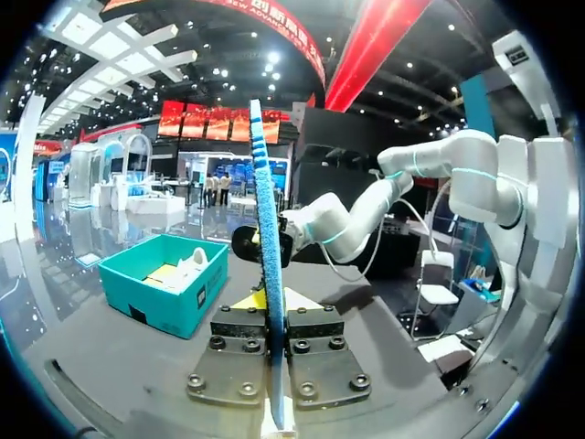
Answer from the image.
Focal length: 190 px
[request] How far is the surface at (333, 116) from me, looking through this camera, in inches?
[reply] Looks like 85.4 inches.
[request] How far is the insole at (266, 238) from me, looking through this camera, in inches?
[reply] Looks like 3.2 inches.
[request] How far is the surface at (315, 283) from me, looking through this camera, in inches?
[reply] Looks like 30.1 inches.
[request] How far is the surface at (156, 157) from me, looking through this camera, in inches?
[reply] Looks like 209.5 inches.
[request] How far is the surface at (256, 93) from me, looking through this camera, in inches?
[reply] Looks like 213.5 inches.
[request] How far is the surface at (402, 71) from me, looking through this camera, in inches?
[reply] Looks like 123.5 inches.
